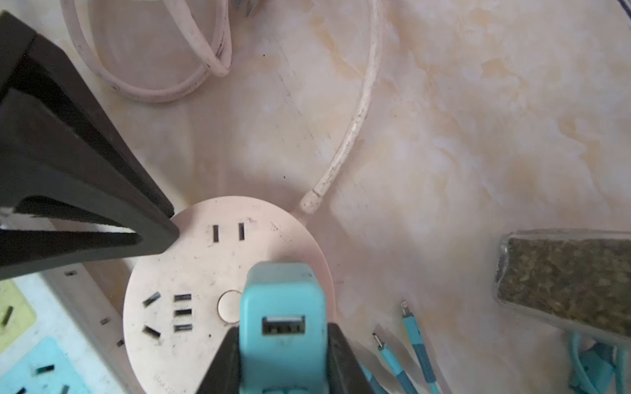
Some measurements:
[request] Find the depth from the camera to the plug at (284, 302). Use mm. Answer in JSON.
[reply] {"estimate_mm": 82}
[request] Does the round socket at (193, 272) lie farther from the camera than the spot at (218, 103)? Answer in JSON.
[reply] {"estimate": false}
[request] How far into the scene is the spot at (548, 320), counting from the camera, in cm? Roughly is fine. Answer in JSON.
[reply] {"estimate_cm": 16}
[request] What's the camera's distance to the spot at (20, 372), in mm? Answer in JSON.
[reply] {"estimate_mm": 111}
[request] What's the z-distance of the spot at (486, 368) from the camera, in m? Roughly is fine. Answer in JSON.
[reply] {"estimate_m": 0.18}
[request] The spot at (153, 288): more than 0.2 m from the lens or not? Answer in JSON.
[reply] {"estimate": false}
